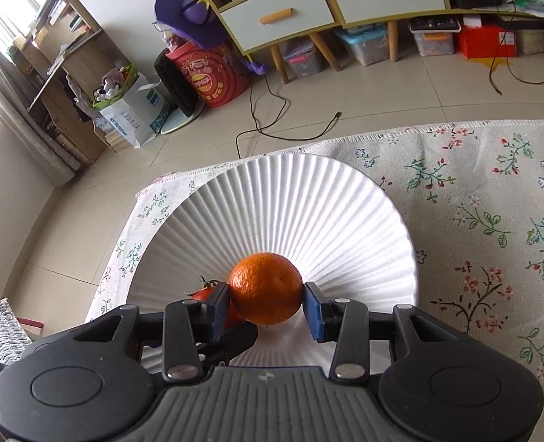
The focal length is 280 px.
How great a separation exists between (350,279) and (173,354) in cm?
11.5

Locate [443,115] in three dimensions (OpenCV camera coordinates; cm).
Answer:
(46.2, -28.3, 62.5)

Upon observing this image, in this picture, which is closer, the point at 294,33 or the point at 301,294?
the point at 301,294

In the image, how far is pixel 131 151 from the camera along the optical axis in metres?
1.441

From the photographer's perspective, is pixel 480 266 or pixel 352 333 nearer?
pixel 352 333

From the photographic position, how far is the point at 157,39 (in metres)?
1.145

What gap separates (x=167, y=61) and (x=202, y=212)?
111.3 centimetres

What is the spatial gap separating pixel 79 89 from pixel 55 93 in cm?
55.9

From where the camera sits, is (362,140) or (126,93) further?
(126,93)

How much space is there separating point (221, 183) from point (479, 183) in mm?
204

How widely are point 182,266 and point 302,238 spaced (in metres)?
0.101

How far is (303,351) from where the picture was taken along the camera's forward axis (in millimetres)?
150

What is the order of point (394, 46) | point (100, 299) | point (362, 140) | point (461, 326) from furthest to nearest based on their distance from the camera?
point (394, 46)
point (100, 299)
point (362, 140)
point (461, 326)

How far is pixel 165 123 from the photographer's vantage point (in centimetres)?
136.4

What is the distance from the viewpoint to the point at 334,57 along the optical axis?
908 mm

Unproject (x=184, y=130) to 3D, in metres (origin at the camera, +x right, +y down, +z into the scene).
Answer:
(-0.403, -0.418, 1.224)

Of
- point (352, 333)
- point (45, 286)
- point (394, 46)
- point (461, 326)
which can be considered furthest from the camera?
point (45, 286)

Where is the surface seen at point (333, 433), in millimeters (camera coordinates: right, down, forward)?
(11, 37, 38)

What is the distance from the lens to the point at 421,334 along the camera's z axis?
75mm

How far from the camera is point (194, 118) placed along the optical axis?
4.053 feet

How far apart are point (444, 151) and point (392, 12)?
810 mm

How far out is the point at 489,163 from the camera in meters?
0.167

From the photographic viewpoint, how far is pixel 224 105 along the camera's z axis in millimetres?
1168
